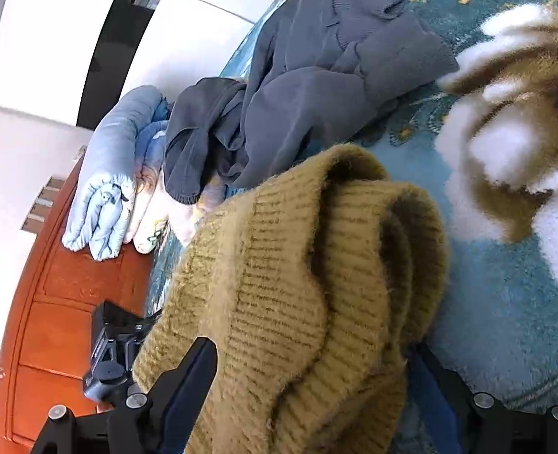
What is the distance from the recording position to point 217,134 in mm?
421

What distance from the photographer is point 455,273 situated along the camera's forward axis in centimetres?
10.1

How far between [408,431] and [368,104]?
0.163 metres

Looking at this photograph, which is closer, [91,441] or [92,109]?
[91,441]

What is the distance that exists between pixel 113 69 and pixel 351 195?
1941 millimetres

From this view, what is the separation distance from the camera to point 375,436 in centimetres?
8.8

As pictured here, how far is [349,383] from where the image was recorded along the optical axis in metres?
0.080

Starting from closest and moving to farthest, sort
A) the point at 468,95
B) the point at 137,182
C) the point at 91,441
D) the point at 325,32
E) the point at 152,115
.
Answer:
the point at 91,441
the point at 468,95
the point at 325,32
the point at 137,182
the point at 152,115

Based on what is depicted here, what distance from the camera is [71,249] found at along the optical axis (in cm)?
98.0

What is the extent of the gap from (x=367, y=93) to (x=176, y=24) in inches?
65.99

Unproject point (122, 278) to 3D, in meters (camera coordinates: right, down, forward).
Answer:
(-0.636, 0.190, 1.057)

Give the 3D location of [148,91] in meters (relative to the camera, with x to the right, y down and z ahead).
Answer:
(-0.625, -0.652, 1.192)

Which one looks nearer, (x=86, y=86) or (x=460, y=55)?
(x=460, y=55)

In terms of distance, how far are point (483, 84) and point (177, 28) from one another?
1.723 m

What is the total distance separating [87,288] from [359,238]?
1.176 meters

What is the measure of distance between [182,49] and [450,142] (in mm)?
1727

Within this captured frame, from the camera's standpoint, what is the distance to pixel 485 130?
0.100 metres

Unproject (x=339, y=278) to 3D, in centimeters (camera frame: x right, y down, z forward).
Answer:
(2.0, 1.7, 9.5)

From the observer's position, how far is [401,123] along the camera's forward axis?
0.507ft

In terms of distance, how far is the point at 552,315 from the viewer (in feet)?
0.197

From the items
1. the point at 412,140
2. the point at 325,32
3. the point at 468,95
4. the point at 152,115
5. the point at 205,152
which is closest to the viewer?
the point at 468,95

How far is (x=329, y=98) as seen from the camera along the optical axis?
0.541ft

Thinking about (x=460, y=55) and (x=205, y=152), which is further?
(x=205, y=152)
